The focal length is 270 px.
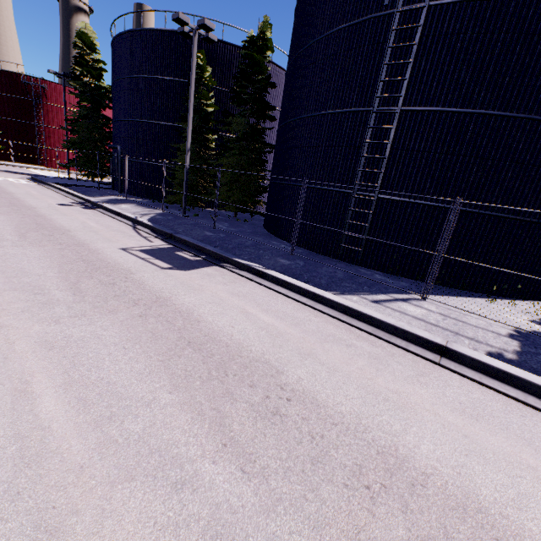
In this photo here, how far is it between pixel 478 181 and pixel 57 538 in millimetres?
12678

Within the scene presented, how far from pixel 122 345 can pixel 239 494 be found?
2.87m

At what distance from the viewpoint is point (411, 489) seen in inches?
110

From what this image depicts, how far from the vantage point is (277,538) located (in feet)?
7.34

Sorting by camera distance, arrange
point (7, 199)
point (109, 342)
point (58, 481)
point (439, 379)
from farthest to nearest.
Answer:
point (7, 199) → point (439, 379) → point (109, 342) → point (58, 481)

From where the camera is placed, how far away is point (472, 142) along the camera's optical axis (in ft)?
30.3

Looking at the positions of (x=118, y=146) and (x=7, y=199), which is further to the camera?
(x=118, y=146)

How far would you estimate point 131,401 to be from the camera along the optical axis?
130 inches

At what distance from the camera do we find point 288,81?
48.4 feet

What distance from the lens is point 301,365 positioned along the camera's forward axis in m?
4.51

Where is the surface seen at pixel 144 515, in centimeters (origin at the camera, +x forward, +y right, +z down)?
(224, -104, 203)

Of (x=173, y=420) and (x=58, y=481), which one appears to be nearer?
(x=58, y=481)

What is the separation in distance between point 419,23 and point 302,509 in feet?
42.9

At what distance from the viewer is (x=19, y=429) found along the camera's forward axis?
2.75 m

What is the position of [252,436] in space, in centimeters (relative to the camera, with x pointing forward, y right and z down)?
(310, -21, 190)

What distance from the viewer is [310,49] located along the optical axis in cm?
1250

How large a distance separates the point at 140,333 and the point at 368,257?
9387 mm

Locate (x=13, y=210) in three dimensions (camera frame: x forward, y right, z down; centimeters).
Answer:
(1197, -1135, -267)

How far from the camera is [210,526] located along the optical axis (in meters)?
2.24

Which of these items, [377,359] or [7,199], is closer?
[377,359]

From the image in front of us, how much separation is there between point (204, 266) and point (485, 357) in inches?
289

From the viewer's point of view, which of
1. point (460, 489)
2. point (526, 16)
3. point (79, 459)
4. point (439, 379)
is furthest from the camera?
point (526, 16)

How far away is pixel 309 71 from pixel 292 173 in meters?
4.52
